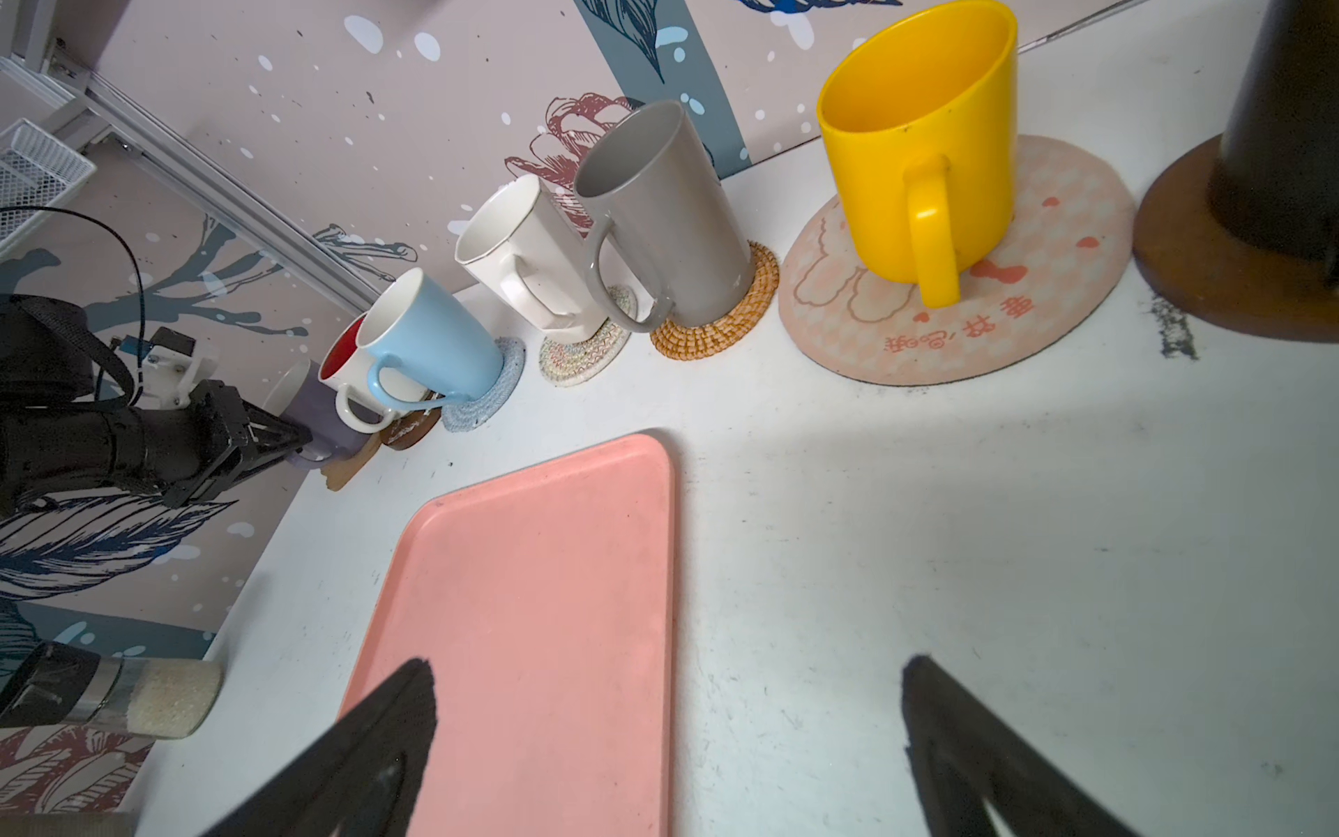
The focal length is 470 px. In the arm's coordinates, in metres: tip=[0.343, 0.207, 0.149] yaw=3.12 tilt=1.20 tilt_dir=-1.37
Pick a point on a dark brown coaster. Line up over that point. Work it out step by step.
Dark brown coaster: at (1178, 245)
Going straight down, the gripper lands at: (832, 744)
Offset right in the picture ≈ 0.188 m
Offset up in the picture ≈ 0.157 m
Picture right, in the arm's axes = (cos(yaw), sin(yaw)) = (cos(3.12), sin(3.12)) = (-1.000, 0.022)
Picture up, in the arm's axes = (-sin(yaw), cos(yaw)) = (-0.022, -1.000)
Move = offset right × picture right + offset up × picture up = 0.188 × (-1.000, 0.022) + 0.157 × (-0.022, -1.000) = (-0.191, -0.153) m
New position = tip + move = (0.343, 0.207) + (-0.191, -0.153) = (0.152, 0.054) m
Length of the move = √((-0.191)² + (-0.153)²) = 0.245 m
Already lined up (within 0.02 m)? 0.245 ≥ 0.02, so no
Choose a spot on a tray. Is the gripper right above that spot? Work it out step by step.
Tray: at (527, 591)
Going straight down, the gripper lands at: (832, 744)
Offset right in the picture ≈ -0.181 m
Offset up in the picture ≈ 0.088 m
Picture right, in the arm's axes = (cos(yaw), sin(yaw)) = (cos(3.12), sin(3.12)) = (-1.000, 0.022)
Picture up, in the arm's axes = (-sin(yaw), cos(yaw)) = (-0.022, -1.000)
Move = offset right × picture right + offset up × picture up = -0.181 × (-1.000, 0.022) + 0.088 × (-0.022, -1.000) = (0.179, -0.092) m
New position = tip + move = (0.343, 0.207) + (0.179, -0.092) = (0.522, 0.115) m
Length of the move = √(0.179² + (-0.092)²) = 0.201 m
Lined up (within 0.02 m)? 0.201 ≥ 0.02, so no
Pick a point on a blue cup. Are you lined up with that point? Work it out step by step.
Blue cup: at (420, 333)
Going straight down, the gripper lands at: (832, 744)
Offset right in the picture ≈ -0.258 m
Offset up in the picture ≈ 0.273 m
Picture right, in the arm's axes = (cos(yaw), sin(yaw)) = (cos(3.12), sin(3.12)) = (-1.000, 0.022)
Picture up, in the arm's axes = (-sin(yaw), cos(yaw)) = (-0.022, -1.000)
Move = offset right × picture right + offset up × picture up = -0.258 × (-1.000, 0.022) + 0.273 × (-0.022, -1.000) = (0.252, -0.279) m
New position = tip + move = (0.343, 0.207) + (0.252, -0.279) = (0.595, -0.072) m
Length of the move = √(0.252² + (-0.279)²) = 0.376 m
Lined up (within 0.02 m)? 0.376 ≥ 0.02, so no
